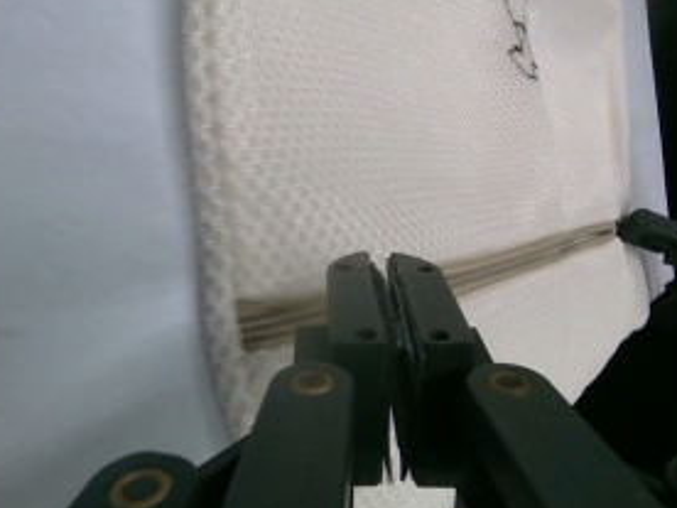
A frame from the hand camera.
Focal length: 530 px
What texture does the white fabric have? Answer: A mesh of small holes
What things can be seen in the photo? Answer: A white mesh bag with a beige zipper, a pale surface under it, a black gripper, and another black gripper-like part at the right.
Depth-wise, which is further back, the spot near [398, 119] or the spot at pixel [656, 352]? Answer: I think the spot at pixel [656, 352].
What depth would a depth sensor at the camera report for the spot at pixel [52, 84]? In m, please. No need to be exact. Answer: That's 0.10 m.
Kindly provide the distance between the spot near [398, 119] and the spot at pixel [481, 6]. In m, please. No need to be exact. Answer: approx 0.09 m
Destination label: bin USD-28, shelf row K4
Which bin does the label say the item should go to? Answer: USD-28
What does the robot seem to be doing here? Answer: It seems to be working on the zipper of a white mesh bag.
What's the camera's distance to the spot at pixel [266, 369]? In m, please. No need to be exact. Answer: Close to 0.13 m.
